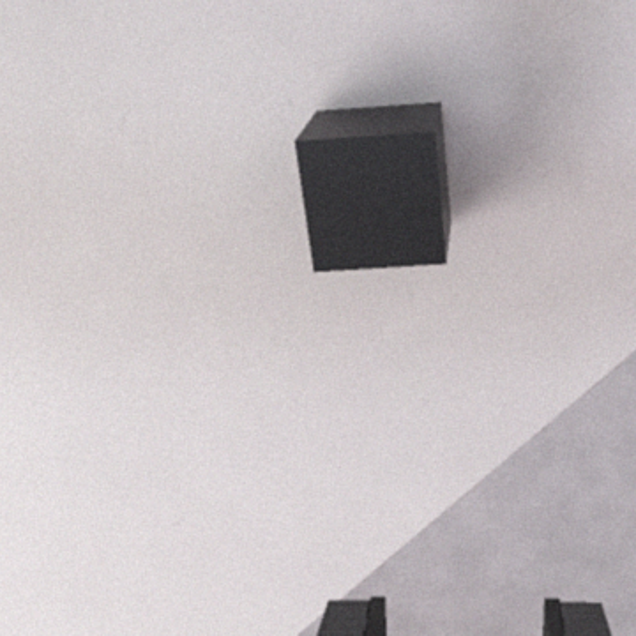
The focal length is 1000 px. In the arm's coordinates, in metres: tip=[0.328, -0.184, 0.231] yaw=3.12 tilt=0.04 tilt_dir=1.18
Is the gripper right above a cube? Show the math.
Cube: at (375, 188)
Spot straight below the gripper: (480, 142)
Gap right in the image ≈ -0.032 m
Gap up in the image ≈ -0.004 m
Image right, in the arm's axes = (cos(yaw), sin(yaw)) = (cos(3.12), sin(3.12)) = (-1.000, 0.022)
Image up, in the arm's axes = (-sin(yaw), cos(yaw)) = (-0.022, -1.000)
Move = gap right · image right + gap up · image up = -0.032 · (-1.000, 0.022) + (-0.004) · (-0.022, -1.000) = (0.032, 0.003) m
New position = tip + move = (0.328, -0.184) + (0.032, 0.003) = (0.360, -0.181) m
Distance to move = √(0.032² + 0.003²) = 0.032 m
Lined up (within 0.02 m)? 0.032 ≥ 0.02, so no
